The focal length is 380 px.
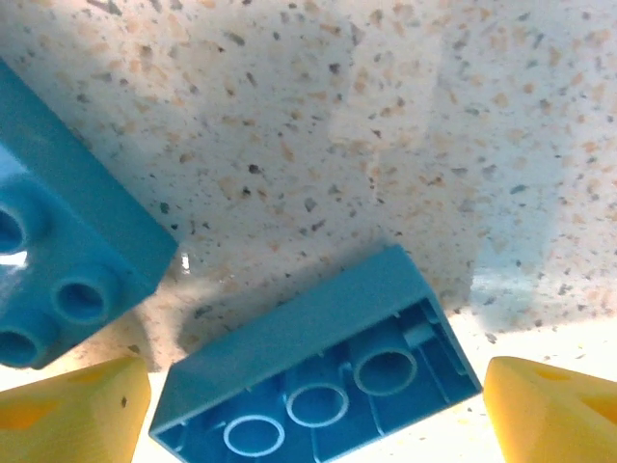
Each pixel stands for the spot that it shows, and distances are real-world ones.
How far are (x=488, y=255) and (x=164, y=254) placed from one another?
76mm

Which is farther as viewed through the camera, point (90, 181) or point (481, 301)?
point (481, 301)

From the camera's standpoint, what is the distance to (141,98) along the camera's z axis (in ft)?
0.235

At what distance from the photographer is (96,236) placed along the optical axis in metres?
0.063

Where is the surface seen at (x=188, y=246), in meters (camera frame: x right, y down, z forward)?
(-0.028, 0.003, 0.086)

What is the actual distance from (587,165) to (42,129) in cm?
11.3

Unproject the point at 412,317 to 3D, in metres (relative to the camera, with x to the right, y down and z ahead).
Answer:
(0.022, 0.018, 0.082)

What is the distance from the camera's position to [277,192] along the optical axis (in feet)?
0.269

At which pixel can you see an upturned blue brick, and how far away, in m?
(318, 376), 0.081 m

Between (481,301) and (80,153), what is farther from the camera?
(481,301)

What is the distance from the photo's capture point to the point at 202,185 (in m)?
0.080

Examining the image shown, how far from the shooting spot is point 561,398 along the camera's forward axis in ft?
0.221

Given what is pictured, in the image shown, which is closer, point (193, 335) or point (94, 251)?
point (94, 251)

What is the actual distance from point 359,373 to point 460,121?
2.26 inches

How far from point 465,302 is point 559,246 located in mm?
27

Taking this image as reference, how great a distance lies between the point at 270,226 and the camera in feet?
0.279

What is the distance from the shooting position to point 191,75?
0.071 m

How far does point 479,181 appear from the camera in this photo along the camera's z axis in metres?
0.085
